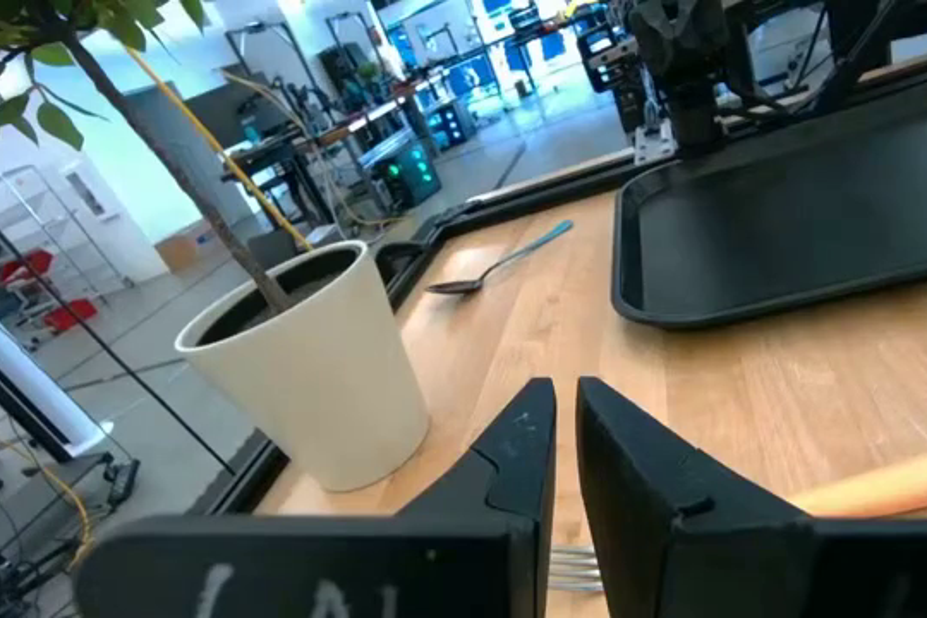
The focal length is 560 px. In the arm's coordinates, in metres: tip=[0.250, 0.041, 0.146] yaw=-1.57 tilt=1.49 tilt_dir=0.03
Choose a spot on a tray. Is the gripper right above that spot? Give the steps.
Tray: pixel (855, 206)
Where the gripper would land: below the picture
Error right in the picture ≈ 0.228 m
Error up in the picture ≈ 0.348 m
Picture right, in the arm's axes = (cos(yaw), sin(yaw)) = (cos(-1.57), sin(-1.57)) = (0.001, -1.000)
Picture up, in the arm's axes = (-sin(yaw), cos(yaw)) = (1.000, 0.001)
Move = error right · picture right + error up · picture up = 0.228 · (0.001, -1.000) + 0.348 · (1.000, 0.001) = (0.348, -0.228) m
Goal = tip + move = (0.250, 0.041) + (0.348, -0.228) = (0.598, -0.187) m
Distance to move = √(0.348² + (-0.228)²) = 0.416 m
Lined up (within 0.02 m)? 0.416 ≥ 0.02, so no
